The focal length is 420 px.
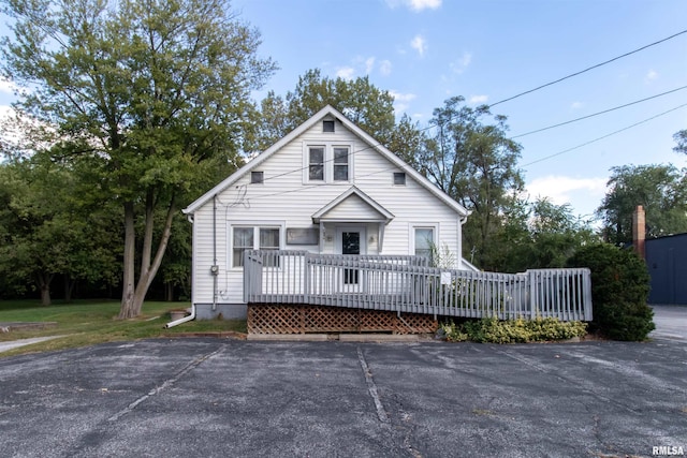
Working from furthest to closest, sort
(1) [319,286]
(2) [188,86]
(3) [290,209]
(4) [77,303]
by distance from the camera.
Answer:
(4) [77,303]
(2) [188,86]
(3) [290,209]
(1) [319,286]

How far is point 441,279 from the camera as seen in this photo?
992cm

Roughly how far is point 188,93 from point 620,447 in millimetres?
16268

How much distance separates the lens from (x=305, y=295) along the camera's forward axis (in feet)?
32.5

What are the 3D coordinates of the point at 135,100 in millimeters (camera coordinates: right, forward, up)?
(-7449, 15148, 4620)

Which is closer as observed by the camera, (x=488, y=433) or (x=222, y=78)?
(x=488, y=433)

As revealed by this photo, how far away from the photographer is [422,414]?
466 cm

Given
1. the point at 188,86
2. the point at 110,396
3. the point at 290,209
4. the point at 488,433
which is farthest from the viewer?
the point at 188,86

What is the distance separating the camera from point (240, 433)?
406cm

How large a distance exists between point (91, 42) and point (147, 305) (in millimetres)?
16508

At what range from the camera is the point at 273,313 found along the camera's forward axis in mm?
10070

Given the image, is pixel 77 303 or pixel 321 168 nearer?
pixel 321 168

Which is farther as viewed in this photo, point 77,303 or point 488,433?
point 77,303

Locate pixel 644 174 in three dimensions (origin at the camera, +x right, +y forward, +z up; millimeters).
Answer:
(26709, 37469, 4856)

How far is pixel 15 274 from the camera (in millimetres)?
28375

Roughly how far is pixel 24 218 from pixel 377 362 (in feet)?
104

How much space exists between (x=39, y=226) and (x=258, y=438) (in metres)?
32.4

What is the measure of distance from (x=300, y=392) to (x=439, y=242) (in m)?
8.58

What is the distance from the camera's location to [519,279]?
995cm

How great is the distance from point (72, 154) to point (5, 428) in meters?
14.6

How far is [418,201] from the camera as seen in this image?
1316cm

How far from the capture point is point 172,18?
51.8 ft

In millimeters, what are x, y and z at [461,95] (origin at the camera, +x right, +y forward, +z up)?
(9566, 34375, 10832)
